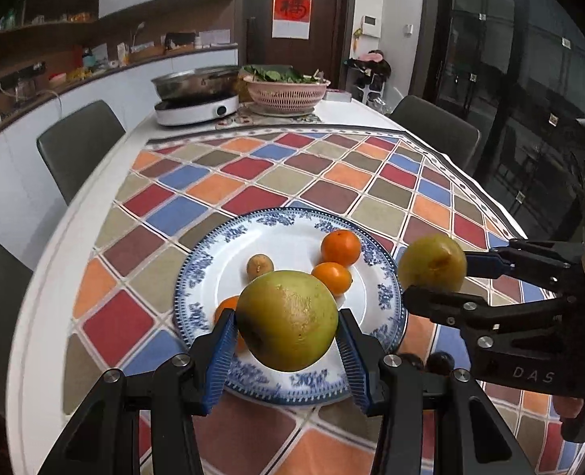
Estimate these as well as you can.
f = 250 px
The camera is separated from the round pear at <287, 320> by 8.4 centimetres.
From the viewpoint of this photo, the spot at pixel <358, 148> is 49.5 centimetres away.
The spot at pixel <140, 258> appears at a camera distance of 24.3 centimetres.
